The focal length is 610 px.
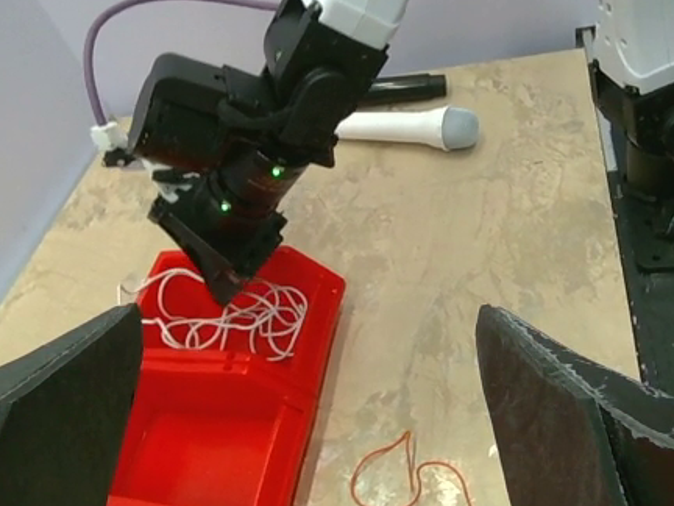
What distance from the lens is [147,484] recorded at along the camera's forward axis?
52.5 centimetres

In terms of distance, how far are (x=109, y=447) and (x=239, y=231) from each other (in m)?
0.354

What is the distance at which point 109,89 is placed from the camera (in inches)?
38.55

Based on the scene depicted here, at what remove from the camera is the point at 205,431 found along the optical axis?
1.775 ft

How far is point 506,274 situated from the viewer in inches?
22.00

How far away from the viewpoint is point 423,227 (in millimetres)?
628

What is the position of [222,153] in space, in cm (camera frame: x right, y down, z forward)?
(-7.6, -6.6, 40.3)

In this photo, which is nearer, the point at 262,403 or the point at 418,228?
the point at 262,403

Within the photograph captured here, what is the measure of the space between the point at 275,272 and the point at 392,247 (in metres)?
0.131

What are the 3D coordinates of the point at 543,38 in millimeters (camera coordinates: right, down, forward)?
(269, -279, 773)

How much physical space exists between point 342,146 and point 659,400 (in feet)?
2.251

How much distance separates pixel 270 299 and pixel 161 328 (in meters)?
0.107

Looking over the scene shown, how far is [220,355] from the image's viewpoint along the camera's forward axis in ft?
1.608

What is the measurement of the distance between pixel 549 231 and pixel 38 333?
0.566m

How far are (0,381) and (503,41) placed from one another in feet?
2.626

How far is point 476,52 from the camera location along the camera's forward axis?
805mm

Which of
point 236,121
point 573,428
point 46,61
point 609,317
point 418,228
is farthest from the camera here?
point 46,61

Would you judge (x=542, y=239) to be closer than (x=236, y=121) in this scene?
No

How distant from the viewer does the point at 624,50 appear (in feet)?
1.431

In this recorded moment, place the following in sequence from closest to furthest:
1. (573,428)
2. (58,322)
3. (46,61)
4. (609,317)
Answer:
(573,428) < (609,317) < (58,322) < (46,61)

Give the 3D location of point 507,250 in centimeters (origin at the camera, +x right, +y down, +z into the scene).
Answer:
(16.2, -0.3, 57.6)

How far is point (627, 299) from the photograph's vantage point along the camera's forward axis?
508mm

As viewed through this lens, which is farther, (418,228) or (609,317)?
(418,228)
